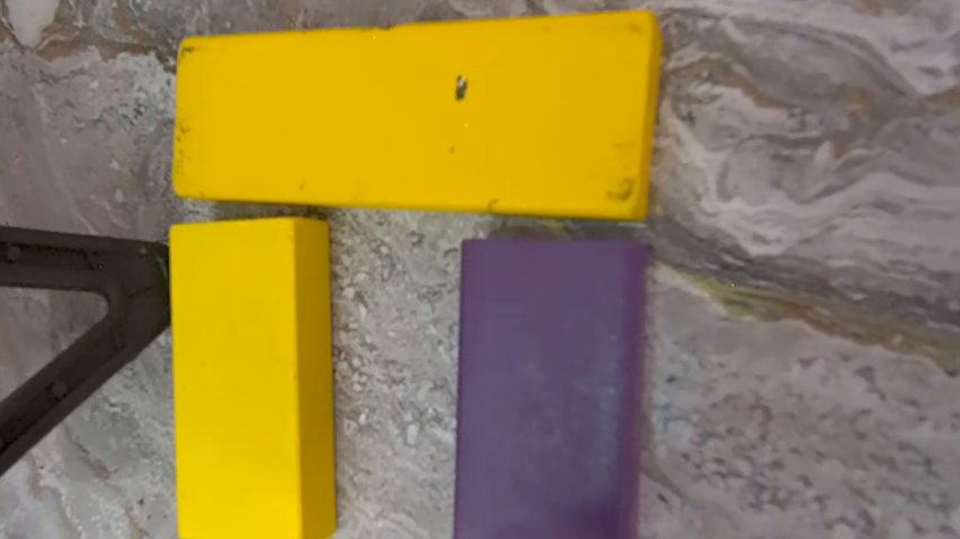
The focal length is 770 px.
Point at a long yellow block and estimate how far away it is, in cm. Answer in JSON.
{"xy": [497, 118], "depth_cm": 12.6}
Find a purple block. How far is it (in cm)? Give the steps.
Location: (550, 373)
Endpoints: (457, 435), (638, 442)
Size in the image = √((638 - 457)² + (442 - 435)²) = 181 px
Actual size ≈ 2.9 cm
Distance from the camera = focal length × actual size / size in the image = 770 × 2.9 / 181 = 12.3 cm
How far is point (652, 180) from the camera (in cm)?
13.0
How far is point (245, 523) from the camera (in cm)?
14.9
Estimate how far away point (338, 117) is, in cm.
13.8
